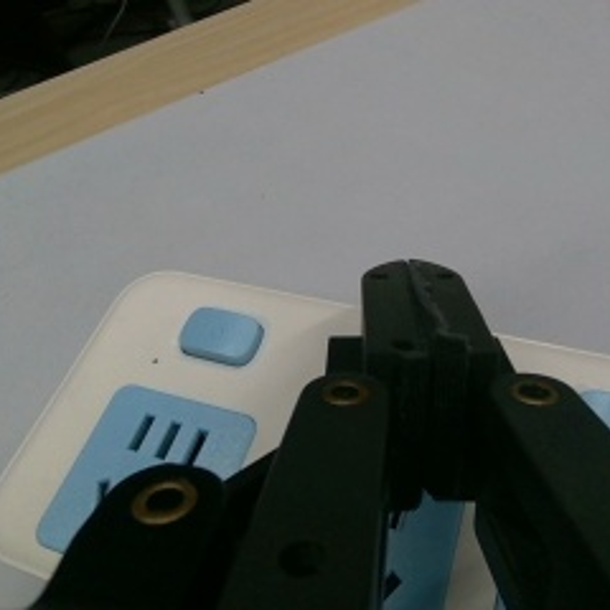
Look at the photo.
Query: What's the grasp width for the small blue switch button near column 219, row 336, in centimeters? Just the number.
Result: 1.1
